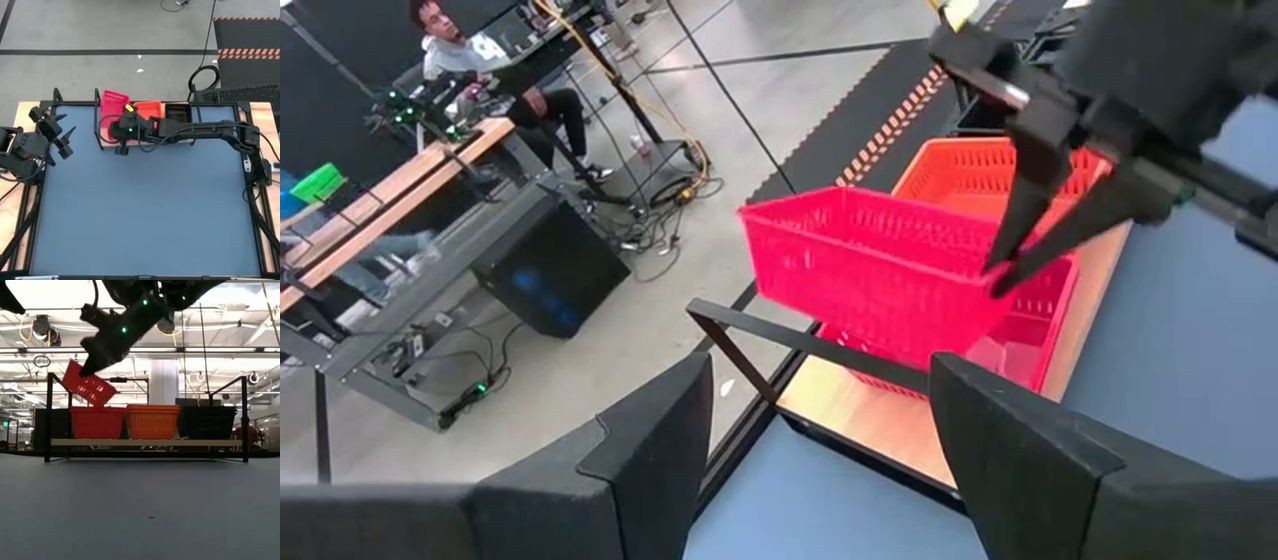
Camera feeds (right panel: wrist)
> Are the gripper and the held basket at (886, 280) aligned to within 2 centimeters? Reply YES or NO.
NO.
> Along the gripper's pointing direction, would the held basket at (886, 280) lie beyond a 6 centimeters advance? Reply YES or NO.
YES.
